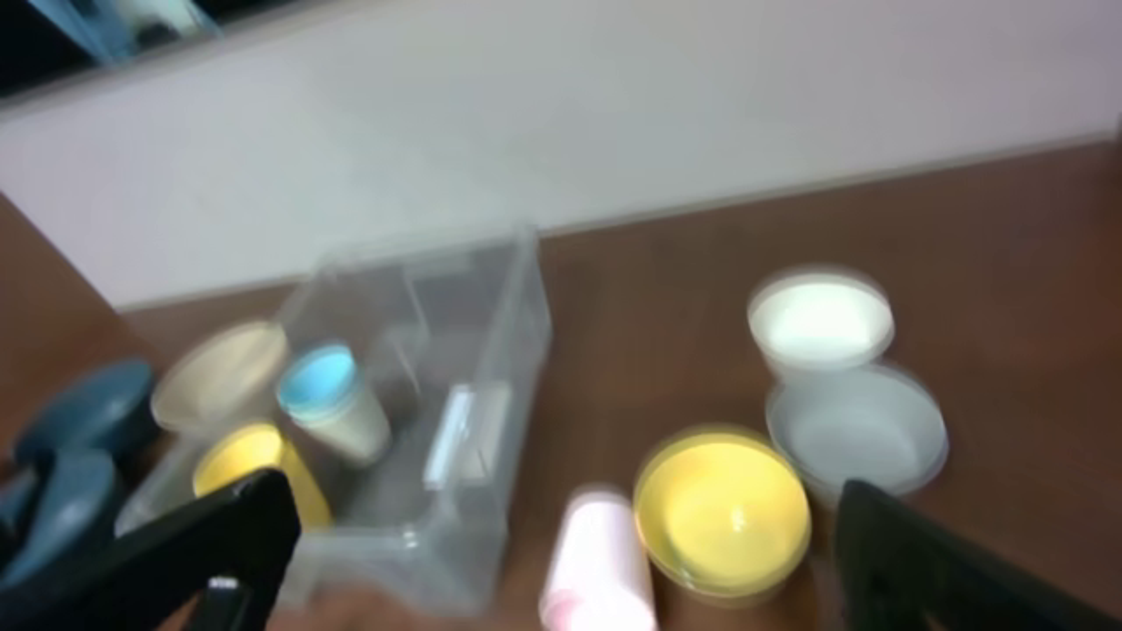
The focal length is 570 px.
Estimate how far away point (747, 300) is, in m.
0.619
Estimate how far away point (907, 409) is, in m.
0.434
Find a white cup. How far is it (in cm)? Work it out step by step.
Position in the image: (598, 596)
Endpoints: (553, 559), (646, 559)
Size in pixels = 646 - 553 = 93 px
True size ~ 6.3 cm
Distance from the camera = focal length * true size / size in pixels = 570 * 6.3 / 93 = 38.6 cm
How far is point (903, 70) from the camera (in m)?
0.652
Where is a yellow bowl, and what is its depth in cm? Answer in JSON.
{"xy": [723, 510], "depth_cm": 44.0}
